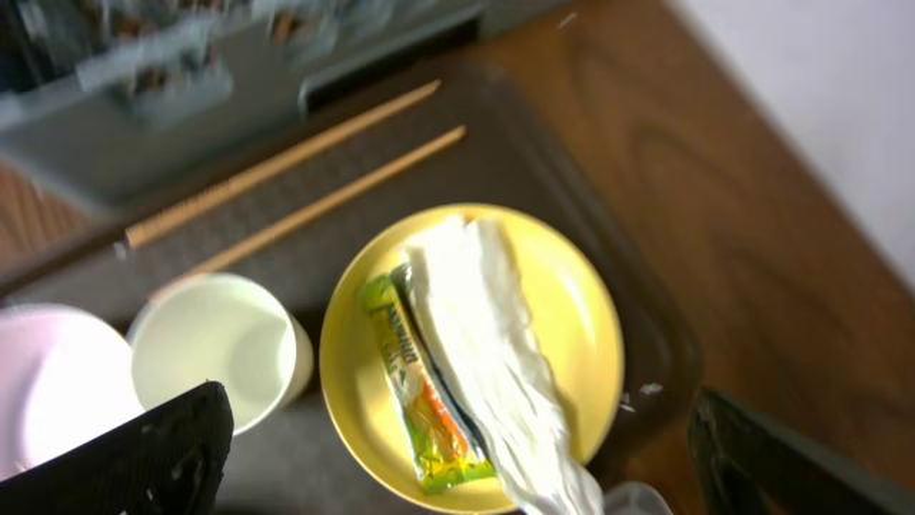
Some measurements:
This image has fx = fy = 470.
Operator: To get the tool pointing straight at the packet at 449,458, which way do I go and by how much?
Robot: 0.3 cm to the left; 15.2 cm down
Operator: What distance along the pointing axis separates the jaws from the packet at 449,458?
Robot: 12.8 cm
